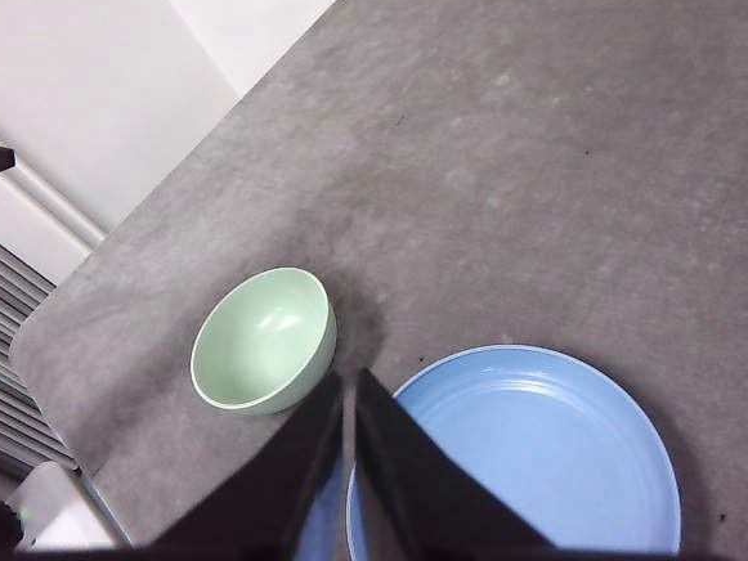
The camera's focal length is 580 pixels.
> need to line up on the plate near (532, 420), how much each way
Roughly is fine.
Aligning the claw with the plate near (532, 420) in the tool frame takes 13cm to the right and 18cm down.
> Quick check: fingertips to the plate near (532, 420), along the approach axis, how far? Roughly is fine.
The fingertips would draw even with the plate near (532, 420) after a forward move of 22cm.
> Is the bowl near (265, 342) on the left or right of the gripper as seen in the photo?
Relative to my fingers, the bowl near (265, 342) is on my left.
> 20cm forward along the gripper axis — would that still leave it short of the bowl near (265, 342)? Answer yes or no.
Yes
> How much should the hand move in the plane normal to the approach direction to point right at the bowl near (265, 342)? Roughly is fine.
The alignment correction needed for the bowl near (265, 342) in the gripper's frame is 8cm to the left and 21cm down.
